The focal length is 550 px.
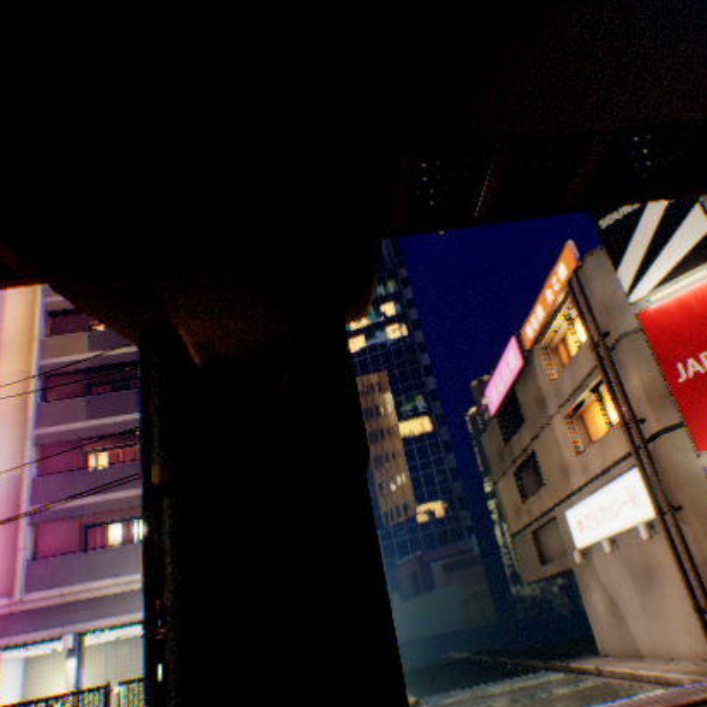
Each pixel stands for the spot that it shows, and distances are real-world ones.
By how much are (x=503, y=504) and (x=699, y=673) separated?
17477 millimetres

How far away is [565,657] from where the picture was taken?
21022mm

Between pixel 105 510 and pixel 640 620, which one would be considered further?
pixel 105 510

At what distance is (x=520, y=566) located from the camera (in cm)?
2788

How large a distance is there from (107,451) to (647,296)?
22471 millimetres

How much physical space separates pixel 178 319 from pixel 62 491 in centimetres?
1714

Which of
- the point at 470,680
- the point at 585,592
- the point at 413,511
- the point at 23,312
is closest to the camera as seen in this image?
the point at 585,592

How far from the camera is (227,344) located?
818cm

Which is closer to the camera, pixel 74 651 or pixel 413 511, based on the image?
pixel 74 651

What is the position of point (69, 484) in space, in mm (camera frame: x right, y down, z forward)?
(-10787, 5099, 21160)

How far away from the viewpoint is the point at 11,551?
20164mm

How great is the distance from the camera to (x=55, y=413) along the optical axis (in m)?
22.6

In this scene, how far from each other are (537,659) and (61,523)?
20.5 metres

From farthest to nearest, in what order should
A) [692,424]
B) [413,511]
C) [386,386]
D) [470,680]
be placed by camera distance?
[386,386]
[413,511]
[470,680]
[692,424]

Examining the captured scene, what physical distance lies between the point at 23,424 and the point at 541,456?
21.4m

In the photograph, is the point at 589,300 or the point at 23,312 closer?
the point at 589,300

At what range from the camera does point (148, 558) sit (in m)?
7.95

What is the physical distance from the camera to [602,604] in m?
19.1

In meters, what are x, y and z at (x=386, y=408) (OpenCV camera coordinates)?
(3.06, 5.13, 48.83)

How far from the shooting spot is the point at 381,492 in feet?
155

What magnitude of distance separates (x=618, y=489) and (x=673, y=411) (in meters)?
3.46

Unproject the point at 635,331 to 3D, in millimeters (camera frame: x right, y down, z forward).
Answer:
(8195, -582, 15687)

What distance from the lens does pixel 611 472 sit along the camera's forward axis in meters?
17.3
